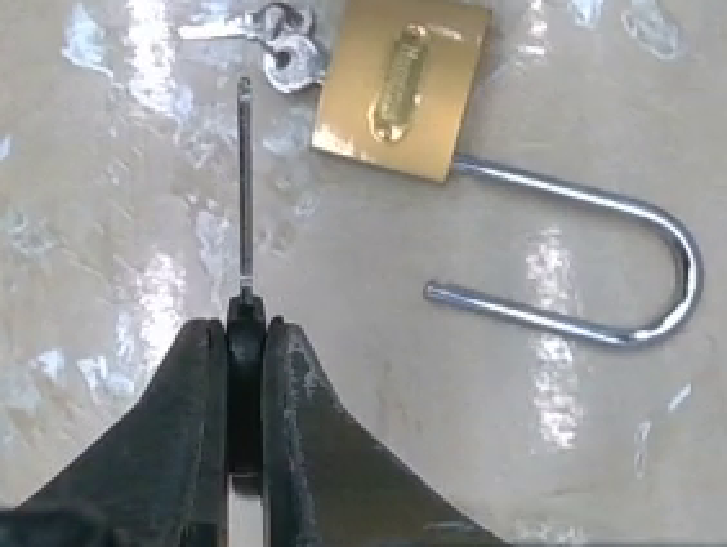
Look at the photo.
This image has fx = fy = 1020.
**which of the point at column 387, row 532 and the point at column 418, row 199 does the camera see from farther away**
The point at column 418, row 199

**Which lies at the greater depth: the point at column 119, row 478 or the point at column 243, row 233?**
The point at column 243, row 233

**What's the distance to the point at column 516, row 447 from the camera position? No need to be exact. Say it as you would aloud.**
Thirty-two centimetres

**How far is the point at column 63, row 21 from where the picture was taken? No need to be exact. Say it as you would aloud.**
Thirty-four centimetres

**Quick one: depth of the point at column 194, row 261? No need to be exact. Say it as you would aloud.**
Thirty-three centimetres

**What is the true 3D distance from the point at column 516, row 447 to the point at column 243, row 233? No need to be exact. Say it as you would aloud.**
Eleven centimetres

